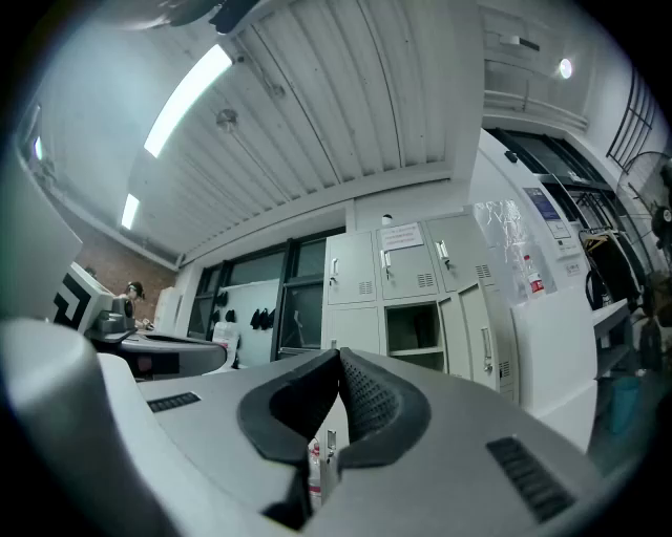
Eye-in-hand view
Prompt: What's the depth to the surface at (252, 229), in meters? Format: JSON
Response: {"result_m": 2.27}

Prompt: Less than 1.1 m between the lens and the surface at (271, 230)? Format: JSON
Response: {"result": false}

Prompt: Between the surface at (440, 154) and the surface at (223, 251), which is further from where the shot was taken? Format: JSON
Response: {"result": "surface at (223, 251)"}

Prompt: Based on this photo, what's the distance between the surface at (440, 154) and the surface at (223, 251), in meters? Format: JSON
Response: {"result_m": 3.75}

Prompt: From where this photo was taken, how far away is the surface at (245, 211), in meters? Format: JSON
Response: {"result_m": 2.21}

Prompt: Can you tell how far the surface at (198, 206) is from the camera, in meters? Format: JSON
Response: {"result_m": 2.01}

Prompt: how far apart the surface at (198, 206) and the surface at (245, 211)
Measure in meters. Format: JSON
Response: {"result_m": 0.86}

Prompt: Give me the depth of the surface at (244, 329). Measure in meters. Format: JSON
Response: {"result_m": 2.06}

